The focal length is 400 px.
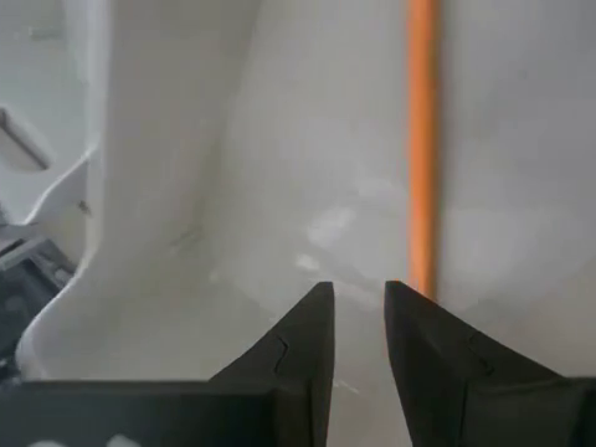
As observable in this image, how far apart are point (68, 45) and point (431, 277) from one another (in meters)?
0.25

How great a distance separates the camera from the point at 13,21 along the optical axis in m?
0.23

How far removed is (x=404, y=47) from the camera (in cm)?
12.6

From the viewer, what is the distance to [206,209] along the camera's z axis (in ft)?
0.61

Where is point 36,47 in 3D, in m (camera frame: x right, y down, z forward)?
(-0.151, -0.102, 0.241)

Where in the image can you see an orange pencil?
[421,148]

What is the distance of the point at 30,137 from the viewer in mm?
201

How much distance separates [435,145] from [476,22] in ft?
0.12

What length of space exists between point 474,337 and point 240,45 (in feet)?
0.45

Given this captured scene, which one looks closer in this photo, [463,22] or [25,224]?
[463,22]

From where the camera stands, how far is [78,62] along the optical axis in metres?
0.25

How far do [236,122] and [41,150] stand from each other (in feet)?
0.32

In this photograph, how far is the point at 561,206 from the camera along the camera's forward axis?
115 millimetres

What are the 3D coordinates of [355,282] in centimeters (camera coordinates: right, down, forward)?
(2.4, 2.4, 16.5)

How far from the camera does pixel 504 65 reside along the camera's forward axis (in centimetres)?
11.2

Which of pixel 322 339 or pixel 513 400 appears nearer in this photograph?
pixel 513 400

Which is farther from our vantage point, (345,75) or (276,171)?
(276,171)

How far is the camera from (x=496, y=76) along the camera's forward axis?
0.11m
